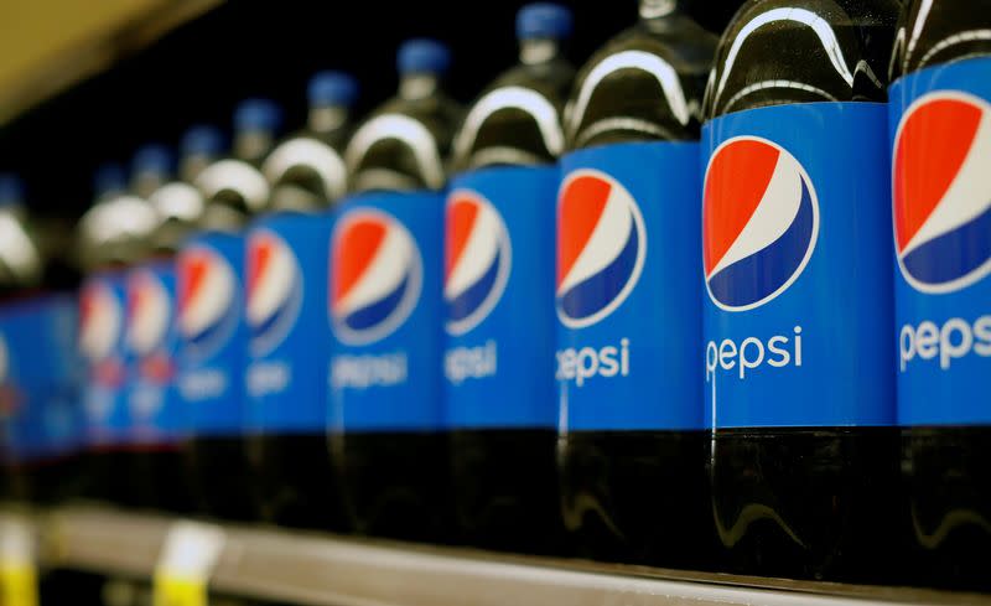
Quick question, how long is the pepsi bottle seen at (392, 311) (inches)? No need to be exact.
12

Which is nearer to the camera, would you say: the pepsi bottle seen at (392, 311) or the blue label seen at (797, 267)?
blue label

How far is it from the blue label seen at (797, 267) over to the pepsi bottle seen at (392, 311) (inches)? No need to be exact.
14

